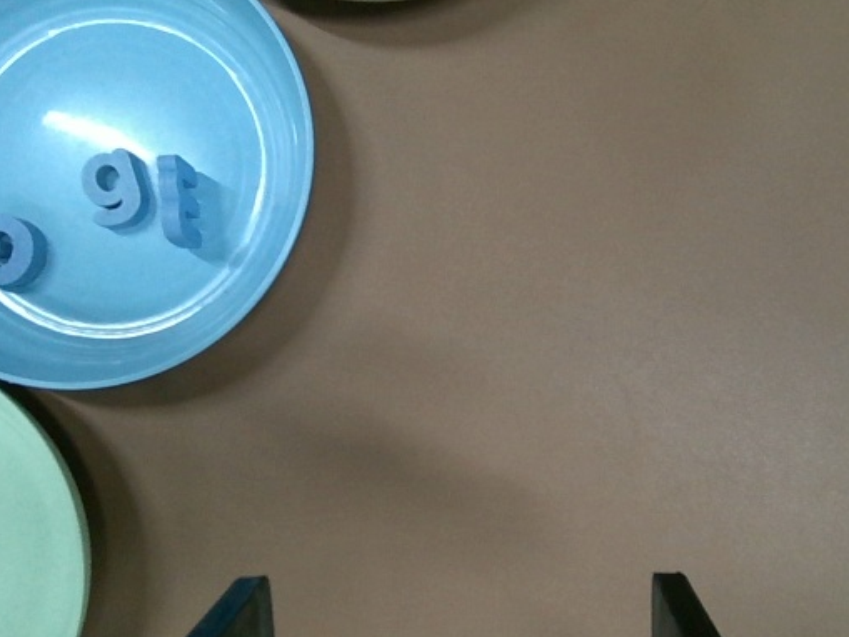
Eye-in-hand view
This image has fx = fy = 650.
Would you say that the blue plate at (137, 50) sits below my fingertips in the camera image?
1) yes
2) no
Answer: 2
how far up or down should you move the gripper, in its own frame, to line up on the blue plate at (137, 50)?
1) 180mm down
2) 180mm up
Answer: 2
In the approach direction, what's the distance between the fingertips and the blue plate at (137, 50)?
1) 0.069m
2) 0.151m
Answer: 2
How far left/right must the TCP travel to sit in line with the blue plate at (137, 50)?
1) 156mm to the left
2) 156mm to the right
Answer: 1
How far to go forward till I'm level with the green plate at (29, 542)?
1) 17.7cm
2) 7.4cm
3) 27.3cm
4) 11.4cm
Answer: 4
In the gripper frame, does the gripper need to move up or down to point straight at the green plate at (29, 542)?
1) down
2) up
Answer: 1
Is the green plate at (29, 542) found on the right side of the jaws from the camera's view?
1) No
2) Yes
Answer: 1
